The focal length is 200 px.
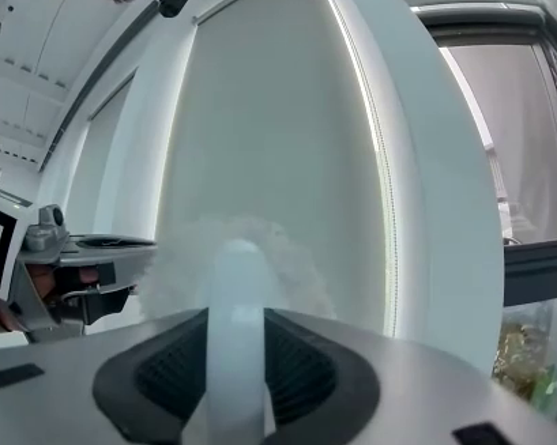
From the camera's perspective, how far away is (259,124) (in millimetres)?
550

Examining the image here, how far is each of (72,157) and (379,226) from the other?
2536 mm

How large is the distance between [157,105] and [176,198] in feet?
1.44

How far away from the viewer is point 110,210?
1.861ft

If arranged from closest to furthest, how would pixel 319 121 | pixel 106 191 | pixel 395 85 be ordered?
pixel 395 85, pixel 319 121, pixel 106 191

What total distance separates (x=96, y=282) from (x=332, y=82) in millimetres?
611

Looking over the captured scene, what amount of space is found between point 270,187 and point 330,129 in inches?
7.84

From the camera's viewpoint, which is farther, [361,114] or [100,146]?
[100,146]

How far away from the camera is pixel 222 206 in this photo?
1.852 feet

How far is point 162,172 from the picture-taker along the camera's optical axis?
2.398 feet

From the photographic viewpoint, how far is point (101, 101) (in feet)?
4.24

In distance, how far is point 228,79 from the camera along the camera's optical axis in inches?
25.53

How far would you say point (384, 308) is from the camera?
0.36 meters

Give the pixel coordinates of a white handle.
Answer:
[236, 361]

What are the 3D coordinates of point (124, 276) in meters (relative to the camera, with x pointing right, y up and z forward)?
(-0.114, -0.044, 0.127)

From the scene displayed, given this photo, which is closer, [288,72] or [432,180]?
[432,180]

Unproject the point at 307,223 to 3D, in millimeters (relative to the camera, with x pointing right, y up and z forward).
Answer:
(62, -3, 453)

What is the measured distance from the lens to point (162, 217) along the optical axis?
2.258 ft
